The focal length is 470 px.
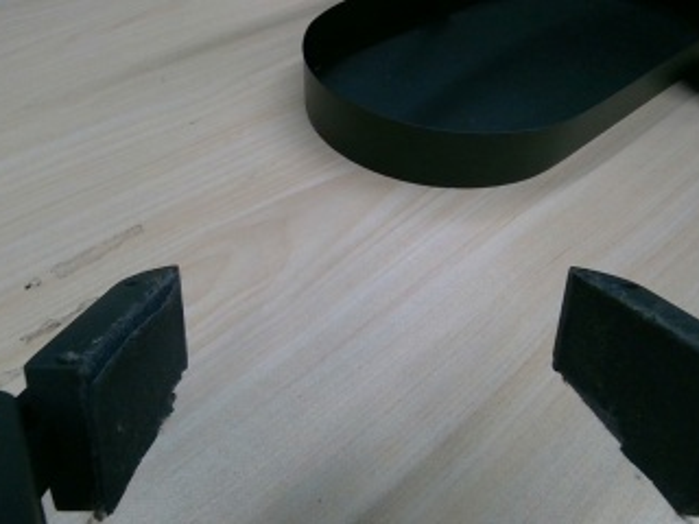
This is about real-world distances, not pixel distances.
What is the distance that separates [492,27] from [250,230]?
235mm

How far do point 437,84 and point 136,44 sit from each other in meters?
0.20

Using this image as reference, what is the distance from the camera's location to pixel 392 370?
167 millimetres

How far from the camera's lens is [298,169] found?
233 mm

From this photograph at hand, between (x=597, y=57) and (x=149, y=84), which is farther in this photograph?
(x=597, y=57)

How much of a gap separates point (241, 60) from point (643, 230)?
0.800 ft

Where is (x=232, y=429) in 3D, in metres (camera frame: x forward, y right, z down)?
(0.152, -0.038, 0.054)

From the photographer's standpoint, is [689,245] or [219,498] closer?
[219,498]

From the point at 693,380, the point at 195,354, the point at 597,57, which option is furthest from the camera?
the point at 597,57

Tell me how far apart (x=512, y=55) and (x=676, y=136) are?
104mm

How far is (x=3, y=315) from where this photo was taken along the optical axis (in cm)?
17.4

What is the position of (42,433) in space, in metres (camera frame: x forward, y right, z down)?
(0.061, -0.041, 0.023)

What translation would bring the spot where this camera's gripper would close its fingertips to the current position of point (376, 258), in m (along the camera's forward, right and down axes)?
(0.086, 0.006, -0.008)

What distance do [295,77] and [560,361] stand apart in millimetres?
243

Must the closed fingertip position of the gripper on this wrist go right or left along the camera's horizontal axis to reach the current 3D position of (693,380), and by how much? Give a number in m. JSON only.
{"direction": "right", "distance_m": 0.043}

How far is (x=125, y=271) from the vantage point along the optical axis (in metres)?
0.19

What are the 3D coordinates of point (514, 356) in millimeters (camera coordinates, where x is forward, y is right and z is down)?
(172, 59, 34)

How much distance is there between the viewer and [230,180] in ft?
0.74

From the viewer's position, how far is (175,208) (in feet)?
0.70

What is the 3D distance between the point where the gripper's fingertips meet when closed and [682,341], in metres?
0.06

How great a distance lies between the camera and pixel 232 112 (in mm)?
261

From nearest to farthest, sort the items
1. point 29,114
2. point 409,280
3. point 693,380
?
point 693,380 → point 409,280 → point 29,114

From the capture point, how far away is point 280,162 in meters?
0.23

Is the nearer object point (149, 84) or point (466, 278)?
point (466, 278)

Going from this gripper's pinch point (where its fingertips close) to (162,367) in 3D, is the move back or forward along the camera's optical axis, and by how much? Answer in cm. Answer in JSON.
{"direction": "back", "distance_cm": 3.1}

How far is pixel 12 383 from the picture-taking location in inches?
6.21

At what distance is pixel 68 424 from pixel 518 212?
19.9 centimetres
